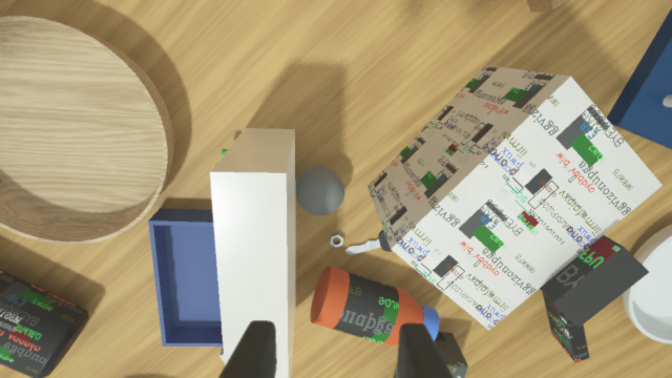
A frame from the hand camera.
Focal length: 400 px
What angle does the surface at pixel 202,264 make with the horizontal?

approx. 0°

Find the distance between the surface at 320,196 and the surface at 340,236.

approx. 0.055 meters

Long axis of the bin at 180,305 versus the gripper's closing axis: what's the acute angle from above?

approx. 87°

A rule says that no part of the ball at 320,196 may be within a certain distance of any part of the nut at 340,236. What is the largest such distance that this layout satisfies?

approx. 0.027 meters

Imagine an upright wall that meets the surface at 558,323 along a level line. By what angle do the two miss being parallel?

approx. 0°

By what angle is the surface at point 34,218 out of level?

approx. 79°

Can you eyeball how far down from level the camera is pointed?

approx. 70°

